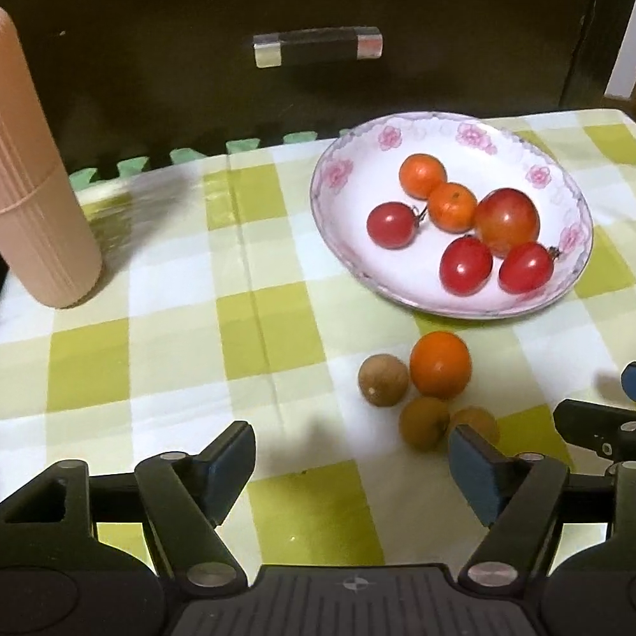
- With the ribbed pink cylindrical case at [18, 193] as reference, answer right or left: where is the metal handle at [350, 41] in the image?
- right
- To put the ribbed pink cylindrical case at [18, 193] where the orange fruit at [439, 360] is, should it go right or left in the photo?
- right
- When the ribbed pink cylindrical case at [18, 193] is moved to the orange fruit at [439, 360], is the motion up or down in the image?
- down
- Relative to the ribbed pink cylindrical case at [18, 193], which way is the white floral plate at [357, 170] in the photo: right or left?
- right
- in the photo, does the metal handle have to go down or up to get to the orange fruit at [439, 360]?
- down
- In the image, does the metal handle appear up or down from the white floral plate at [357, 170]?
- up
